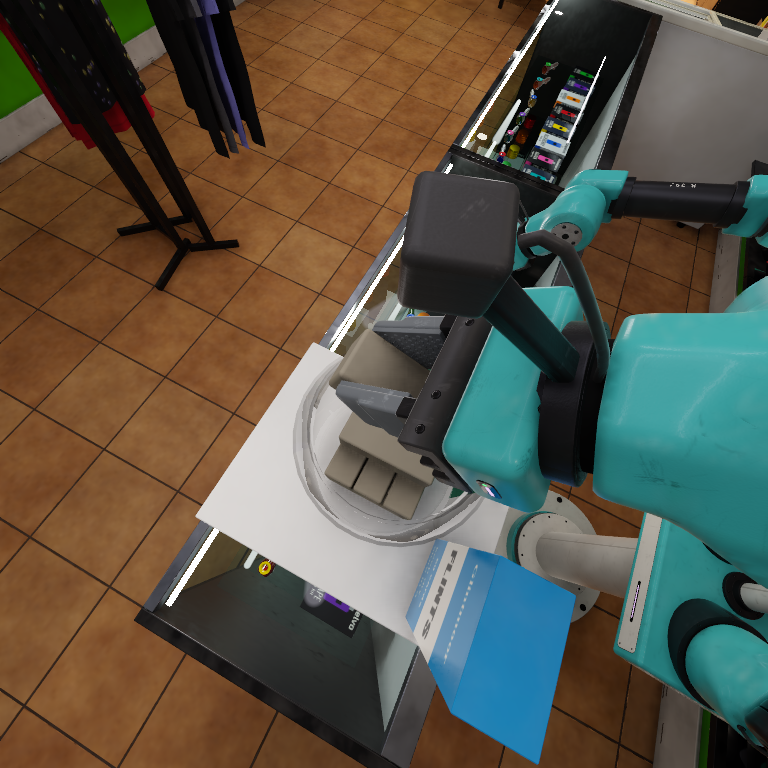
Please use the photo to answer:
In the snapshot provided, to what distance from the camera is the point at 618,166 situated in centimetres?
218.1

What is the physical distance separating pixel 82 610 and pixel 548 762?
185.5 cm

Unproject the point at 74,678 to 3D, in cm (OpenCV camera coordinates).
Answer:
(-113.1, 107.7, 121.4)

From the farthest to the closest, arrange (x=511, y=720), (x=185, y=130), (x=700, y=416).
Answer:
1. (x=185, y=130)
2. (x=511, y=720)
3. (x=700, y=416)

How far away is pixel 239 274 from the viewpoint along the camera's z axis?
6.303 feet

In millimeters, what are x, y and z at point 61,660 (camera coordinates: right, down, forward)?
(-1194, 1024, 1230)

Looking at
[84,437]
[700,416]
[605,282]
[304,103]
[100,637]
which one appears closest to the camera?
[700,416]

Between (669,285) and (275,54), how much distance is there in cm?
350.7

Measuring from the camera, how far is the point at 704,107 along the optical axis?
179.5 cm

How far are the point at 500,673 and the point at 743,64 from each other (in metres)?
2.802

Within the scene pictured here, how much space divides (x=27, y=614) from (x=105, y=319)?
1.318 m

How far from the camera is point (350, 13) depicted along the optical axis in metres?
3.088

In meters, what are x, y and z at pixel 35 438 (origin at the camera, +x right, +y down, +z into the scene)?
(-1.582, 0.247, 1.507)

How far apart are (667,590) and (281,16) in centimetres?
463.1

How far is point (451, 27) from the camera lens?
3133 mm

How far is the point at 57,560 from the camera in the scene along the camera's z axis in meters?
1.343

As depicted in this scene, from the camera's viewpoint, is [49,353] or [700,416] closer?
[700,416]

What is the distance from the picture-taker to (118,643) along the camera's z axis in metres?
1.261

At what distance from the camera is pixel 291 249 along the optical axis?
2.017m

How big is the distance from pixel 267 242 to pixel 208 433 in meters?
1.191

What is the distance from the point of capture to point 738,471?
0.086m

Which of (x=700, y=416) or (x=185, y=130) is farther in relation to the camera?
(x=185, y=130)

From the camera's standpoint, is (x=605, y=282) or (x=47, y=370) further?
(x=605, y=282)
